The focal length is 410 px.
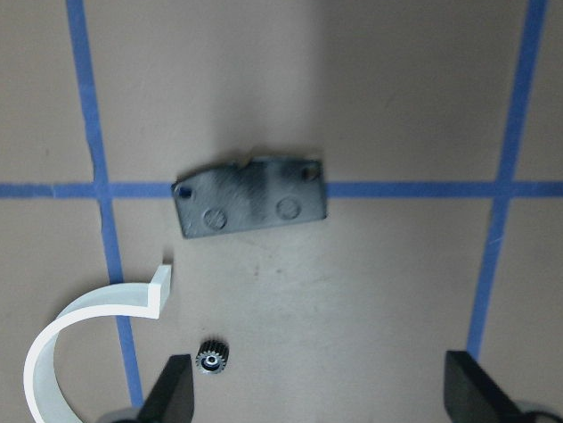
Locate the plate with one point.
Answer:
(250, 196)

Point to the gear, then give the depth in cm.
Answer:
(212, 358), 29.0 cm

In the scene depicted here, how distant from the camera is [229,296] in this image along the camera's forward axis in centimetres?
27.8

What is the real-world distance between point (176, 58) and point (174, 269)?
13.1 cm

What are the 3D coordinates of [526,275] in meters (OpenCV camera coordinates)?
(0.154, 0.040, 0.259)

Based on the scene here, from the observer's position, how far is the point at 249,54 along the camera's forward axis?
224 mm

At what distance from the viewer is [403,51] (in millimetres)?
219

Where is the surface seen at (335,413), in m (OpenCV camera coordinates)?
(0.040, 0.150, 0.306)

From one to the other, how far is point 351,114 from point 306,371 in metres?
0.18

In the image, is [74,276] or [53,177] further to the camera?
[74,276]

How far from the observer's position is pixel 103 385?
0.31 meters

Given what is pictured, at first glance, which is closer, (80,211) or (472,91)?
(472,91)

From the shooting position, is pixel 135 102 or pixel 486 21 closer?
pixel 486 21

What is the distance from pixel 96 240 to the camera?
0.27m

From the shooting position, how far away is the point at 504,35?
0.21m

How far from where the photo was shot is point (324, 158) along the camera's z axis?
0.793 ft

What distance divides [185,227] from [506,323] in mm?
218

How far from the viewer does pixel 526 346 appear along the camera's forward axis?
0.28 meters

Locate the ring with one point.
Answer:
(43, 349)

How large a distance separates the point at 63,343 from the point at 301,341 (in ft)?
0.57
